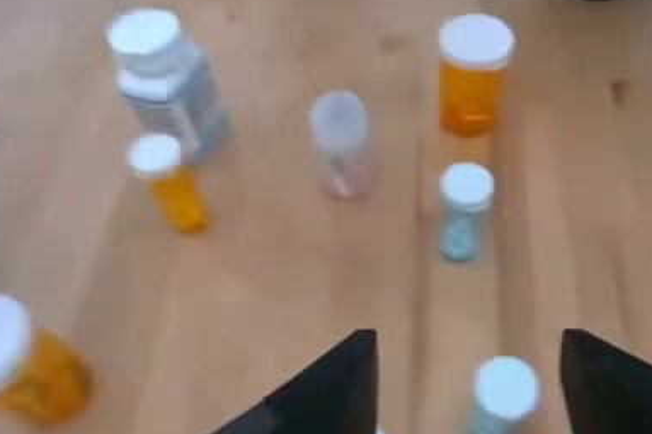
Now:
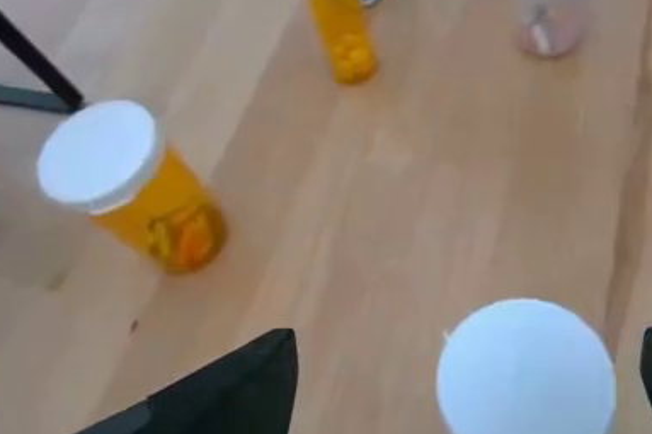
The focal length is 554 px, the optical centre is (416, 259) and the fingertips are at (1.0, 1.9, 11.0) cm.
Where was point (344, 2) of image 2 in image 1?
[178, 183]
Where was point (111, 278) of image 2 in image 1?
out of view
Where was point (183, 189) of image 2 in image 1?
[52, 356]
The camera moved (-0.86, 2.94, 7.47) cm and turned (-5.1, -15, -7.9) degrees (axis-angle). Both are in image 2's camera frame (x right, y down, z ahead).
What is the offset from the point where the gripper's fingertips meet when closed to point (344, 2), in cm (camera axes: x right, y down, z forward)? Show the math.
Match in image 1: (178, 183)
Lens distortion: small
Without the rotation = (178, 183) rotated by (5.1, 15, 7.9) degrees = (348, 118)
Shift in y = 118 − 2 = 116 px
Pixels from centre = 118 − 259 = -141 px
Depth = (focal length × move down − pixels from centre × move ahead) ÷ shift = (554 × 2.94 − (-141) × 7.47) ÷ 116 = (1628.76 − (-1053.27)) ÷ 116 = 2682.03 ÷ 116 = 23.1 cm
Right of the camera = (x − centre x) × depth ÷ focal length = (344 − 416) × 23.1 ÷ 554 = -3.0 cm
Down from the camera = (y − centre y) × depth ÷ focal length = (2 − 259) × 23.1 ÷ 554 = -10.7 cm
From the fingertips = (right, down, depth) − fingertips = (-3.0, -10.7, 23.1) − (1.0, 1.9, 11.0) = (-4.0, -12.6, 12.1) cm
Between the fingers? no
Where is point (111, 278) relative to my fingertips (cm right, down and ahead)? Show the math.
Match in image 1: out of view, so can't triangulate
Depth by eye ≈ 24.7 cm
Right of the camera = (x − centre x) × depth ÷ focal length = (111 − 416) × 24.7 ÷ 554 = -13.6 cm
Down from the camera = (y − centre y) × depth ÷ focal length = (278 − 259) × 24.7 ÷ 554 = 0.8 cm
From the fingertips = (right, down, depth) − fingertips = (-13.6, 0.8, 24.7) − (1.0, 1.9, 11.0) = (-14.6, -1.1, 13.7) cm
Between the fingers? no
